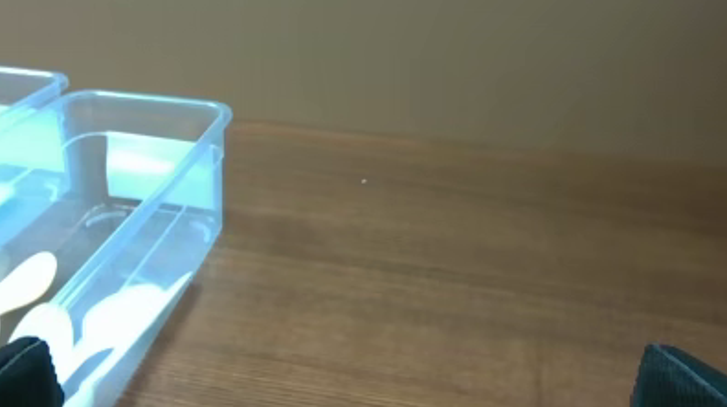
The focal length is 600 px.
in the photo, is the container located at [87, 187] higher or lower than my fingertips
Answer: higher
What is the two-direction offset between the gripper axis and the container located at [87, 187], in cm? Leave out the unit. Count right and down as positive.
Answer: [-21.0, 15.4]
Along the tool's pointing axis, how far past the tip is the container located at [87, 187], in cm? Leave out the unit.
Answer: 35.1
